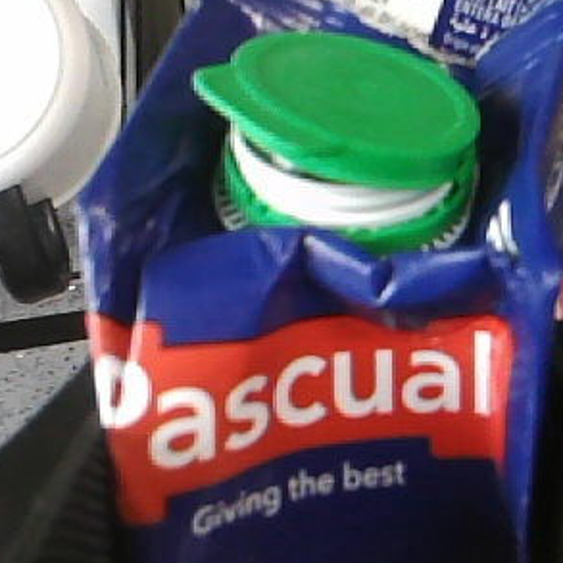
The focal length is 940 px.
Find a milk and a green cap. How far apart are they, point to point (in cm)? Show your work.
Milk: pixel (362, 306), depth ≈ 8.7 cm
Green cap: pixel (337, 100), depth ≈ 9.6 cm
Offset across the image ≈ 2.0 cm
Depth offset = 9.6 - 8.7 = 0.9 cm
Total distance = sqrt(offset across the image^2 + depth offset^2) = sqrt(2.0^2 + 0.9^2) = 2.2 cm
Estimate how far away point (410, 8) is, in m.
0.124
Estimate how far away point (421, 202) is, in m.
0.094
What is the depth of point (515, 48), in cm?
11.2
